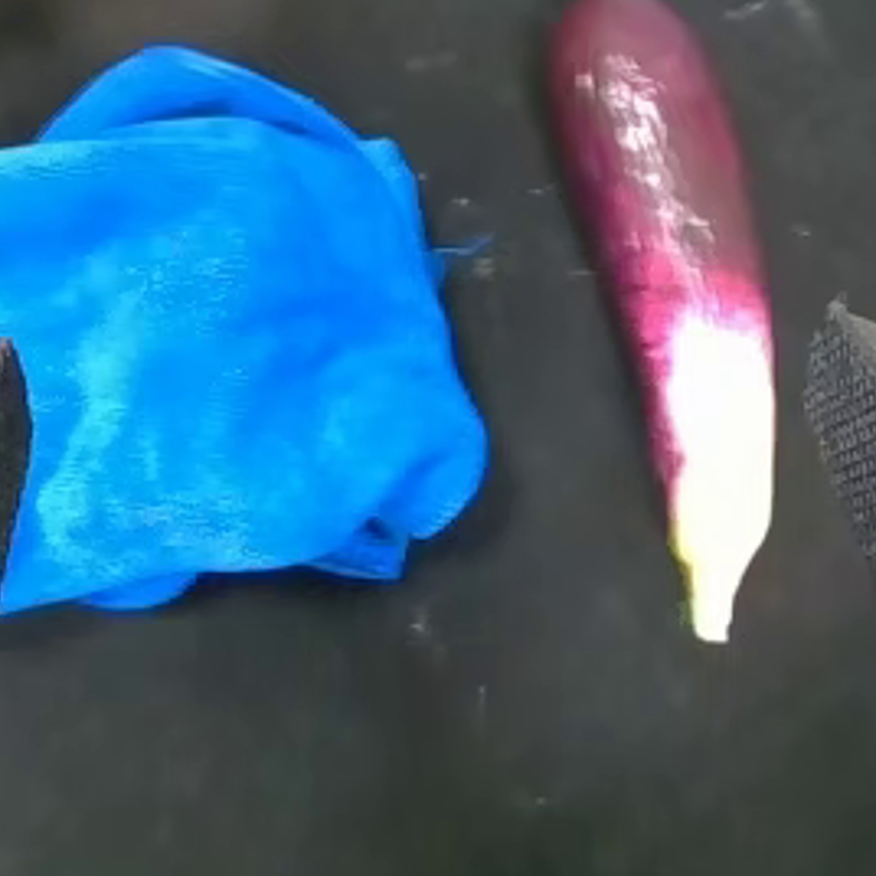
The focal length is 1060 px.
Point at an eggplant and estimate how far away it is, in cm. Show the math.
Pixel: (665, 204)
Opposite edges: (625, 325), (763, 286)
Size in the image = √((763 − 625)² + (325 − 286)²) = 143 px
Actual size ≈ 3.5 cm
Distance = focal length × actual size / size in the image = 1060 × 3.5 / 143 = 25.9 cm
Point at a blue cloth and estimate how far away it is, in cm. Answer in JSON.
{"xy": [125, 374], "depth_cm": 23.2}
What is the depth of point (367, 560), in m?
0.265
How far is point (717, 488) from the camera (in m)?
0.268
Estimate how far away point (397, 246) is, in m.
0.263
